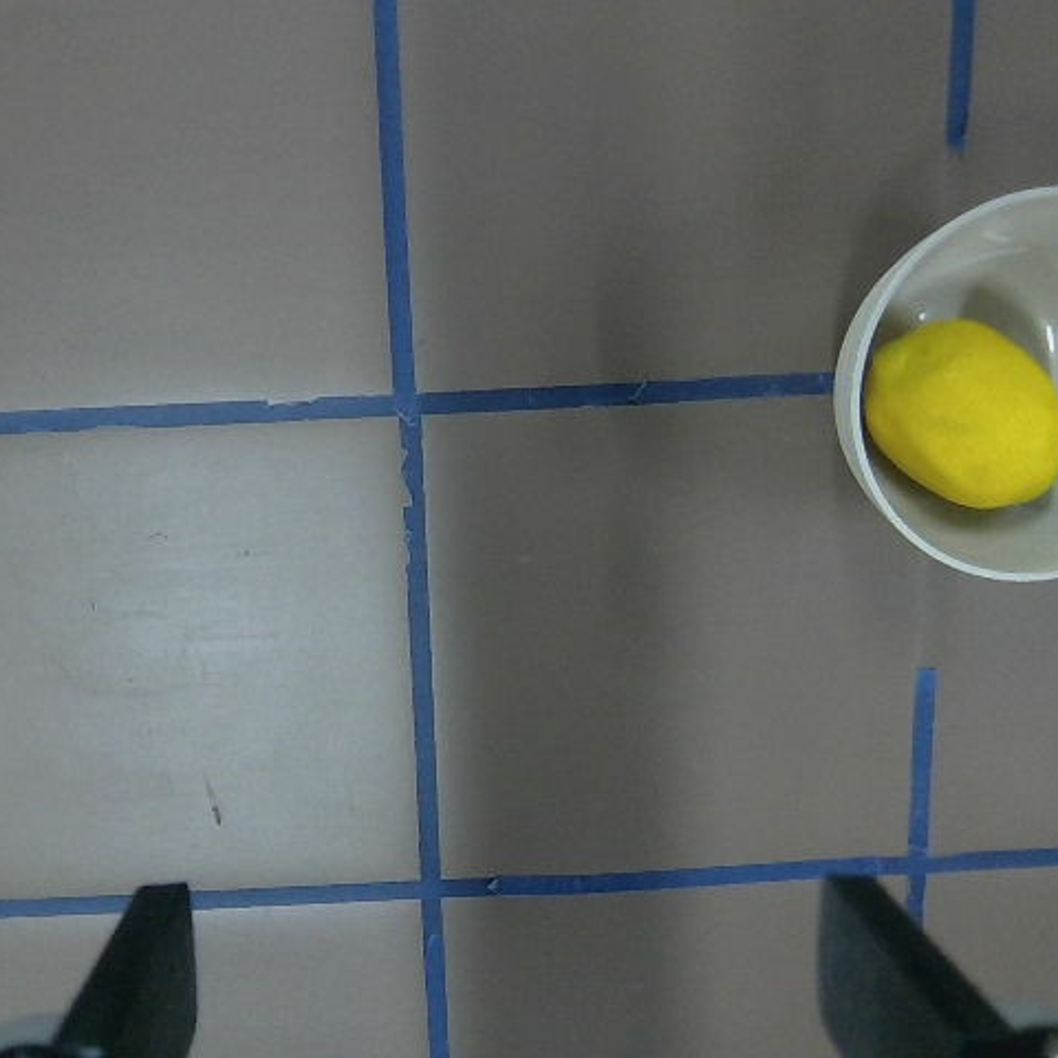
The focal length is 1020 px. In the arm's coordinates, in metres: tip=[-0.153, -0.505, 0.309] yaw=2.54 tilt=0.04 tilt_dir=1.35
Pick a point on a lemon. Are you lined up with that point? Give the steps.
Lemon: pixel (966, 413)
Where the gripper would land: (442, 556)
Error right in the picture ~ 0.207 m
Error up in the picture ~ 0.063 m
Picture right, in the arm's axes = (cos(yaw), sin(yaw)) = (cos(2.54), sin(2.54)) = (-0.824, 0.566)
Picture up, in the arm's axes = (-sin(yaw), cos(yaw)) = (-0.566, -0.824)
Move = error right * picture right + error up * picture up = 0.207 * (-0.824, 0.566) + 0.063 * (-0.566, -0.824) = (-0.206, 0.065) m
Target = tip + move = (-0.153, -0.505) + (-0.206, 0.065) = (-0.359, -0.440) m
Distance to move = sqrt((-0.206)**2 + 0.065**2) = 0.216 m
Lined up (within 0.02 m)? 0.216 >= 0.02, so no
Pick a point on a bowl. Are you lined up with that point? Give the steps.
Bowl: pixel (1023, 265)
Where the gripper would land: (442, 556)
Error right in the picture ~ 0.255 m
Error up in the picture ~ 0.124 m
Picture right, in the arm's axes = (cos(yaw), sin(yaw)) = (cos(2.54), sin(2.54)) = (-0.824, 0.566)
Picture up, in the arm's axes = (-sin(yaw), cos(yaw)) = (-0.566, -0.824)
Move = error right * picture right + error up * picture up = 0.255 * (-0.824, 0.566) + 0.124 * (-0.566, -0.824) = (-0.280, 0.042) m
Target = tip + move = (-0.153, -0.505) + (-0.280, 0.042) = (-0.433, -0.463) m
Distance to move = sqrt((-0.280)**2 + 0.042**2) = 0.283 m
Lined up (within 0.02 m)? 0.283 >= 0.02, so no
